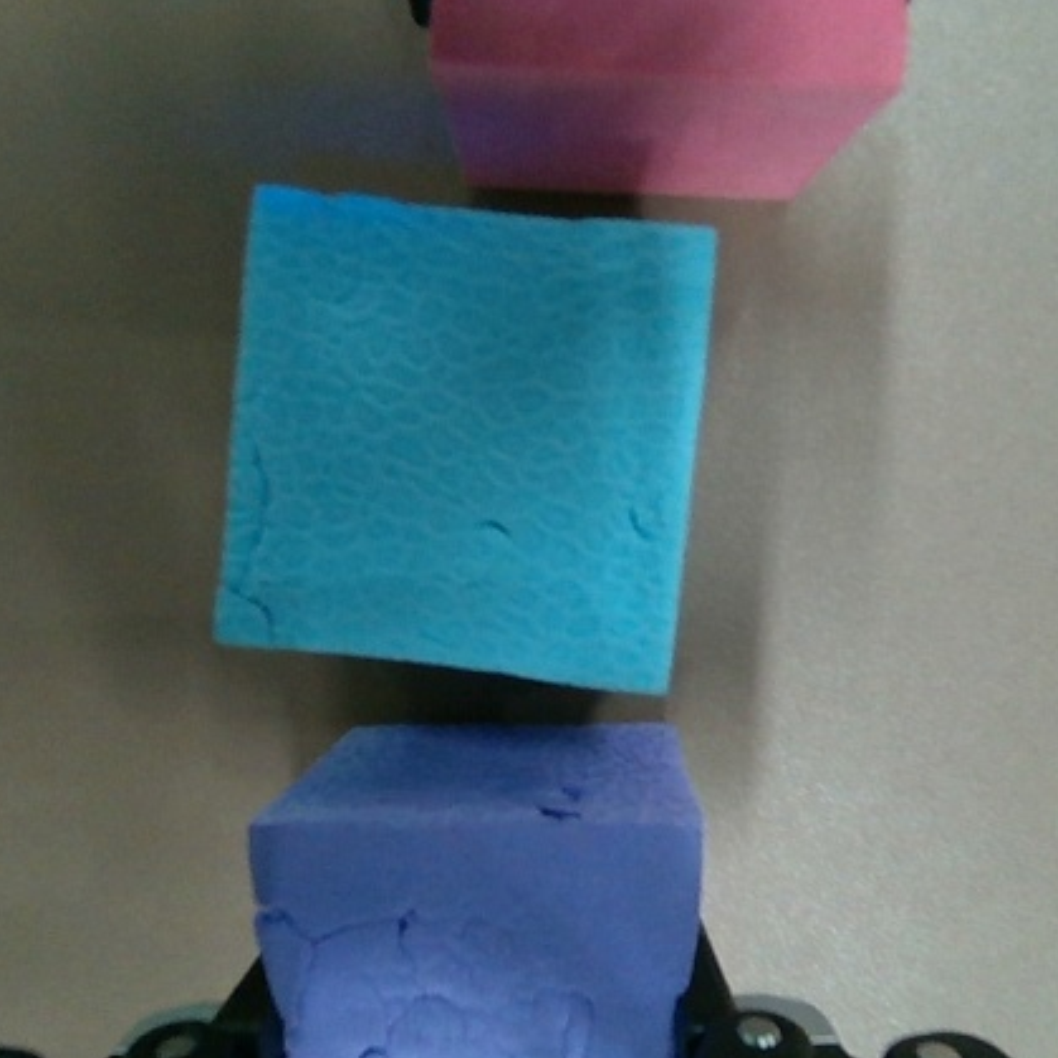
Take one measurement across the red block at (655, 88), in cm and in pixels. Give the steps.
Physical size ≈ 6.0 cm
Edges: (443, 88), (897, 88)
Apparent size = 897 − 443 = 454 px
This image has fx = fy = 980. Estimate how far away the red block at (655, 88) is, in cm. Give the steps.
Distance = focal length × physical size ÷ apparent size = 980 × 6.0 ÷ 454 = 13.0 cm
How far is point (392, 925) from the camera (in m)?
0.12
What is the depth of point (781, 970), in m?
0.19
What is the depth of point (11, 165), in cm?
18.5
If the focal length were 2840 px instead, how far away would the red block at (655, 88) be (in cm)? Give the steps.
Distance = focal length × physical size ÷ apparent size = 2840 × 6.0 ÷ 454 = 37.5 cm
